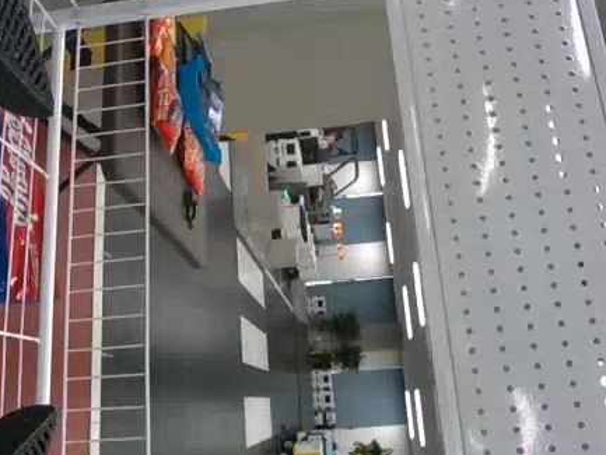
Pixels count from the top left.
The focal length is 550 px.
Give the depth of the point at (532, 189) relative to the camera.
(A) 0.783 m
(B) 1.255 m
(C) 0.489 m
(C)
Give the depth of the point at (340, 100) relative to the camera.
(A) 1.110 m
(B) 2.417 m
(B)
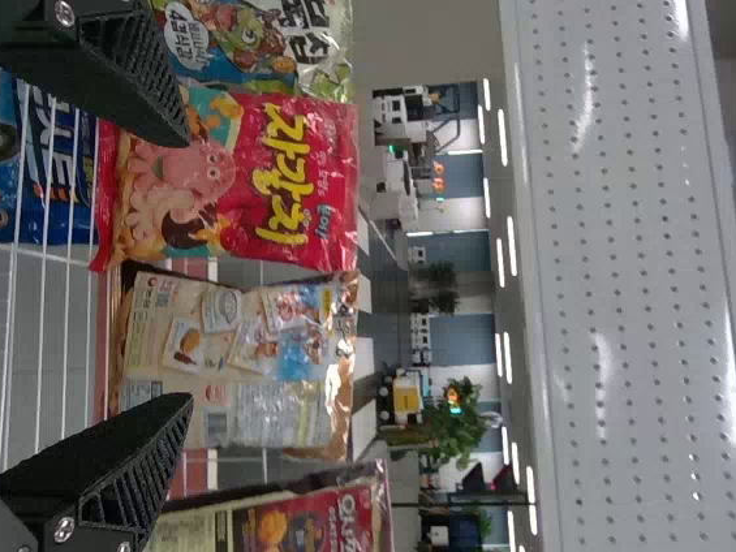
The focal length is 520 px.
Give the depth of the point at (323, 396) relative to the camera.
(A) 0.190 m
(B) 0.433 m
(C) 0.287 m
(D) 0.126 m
(B)
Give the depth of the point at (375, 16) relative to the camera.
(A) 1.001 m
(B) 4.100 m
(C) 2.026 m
(C)
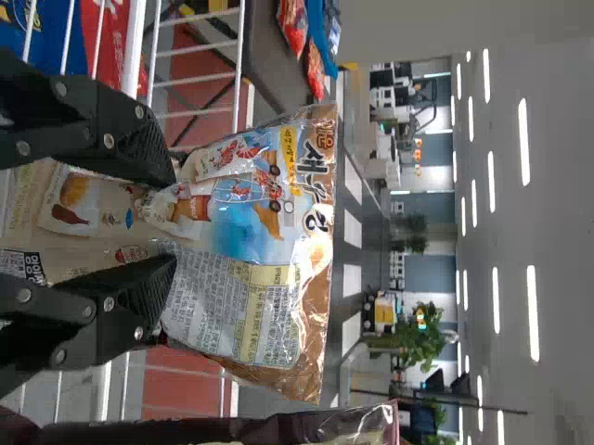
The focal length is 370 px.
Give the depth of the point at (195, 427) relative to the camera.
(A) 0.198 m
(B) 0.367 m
(A)
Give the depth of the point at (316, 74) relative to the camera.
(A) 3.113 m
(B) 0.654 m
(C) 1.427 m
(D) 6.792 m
(C)
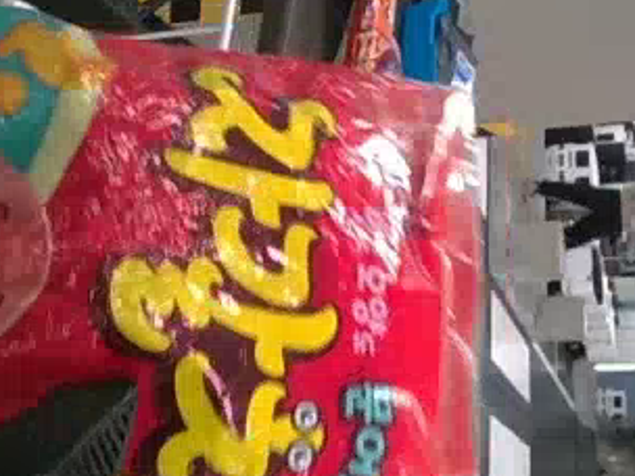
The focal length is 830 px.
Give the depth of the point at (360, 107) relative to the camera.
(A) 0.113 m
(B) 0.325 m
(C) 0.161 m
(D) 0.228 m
(D)
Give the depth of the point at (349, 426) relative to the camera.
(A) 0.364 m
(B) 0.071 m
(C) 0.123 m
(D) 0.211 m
(D)
